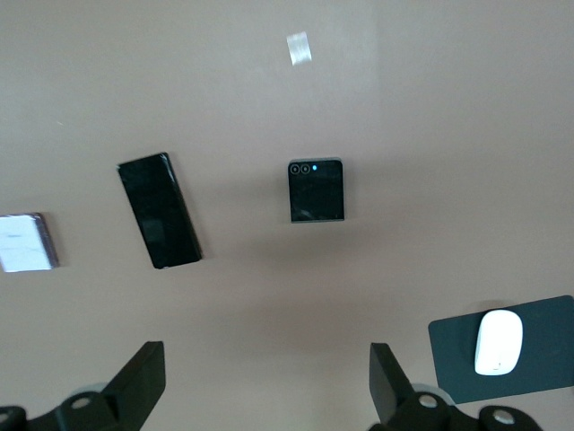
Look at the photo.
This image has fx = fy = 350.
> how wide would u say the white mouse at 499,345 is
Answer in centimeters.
Best guess: 6.1 cm.
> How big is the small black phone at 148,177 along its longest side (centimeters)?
Looks like 15.6 cm.
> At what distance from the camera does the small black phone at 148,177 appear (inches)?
Close to 18.4 in.
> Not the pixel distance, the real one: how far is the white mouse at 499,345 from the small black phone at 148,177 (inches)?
Roughly 21.6 in.
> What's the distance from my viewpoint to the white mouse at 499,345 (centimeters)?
About 49.8 cm from the camera.
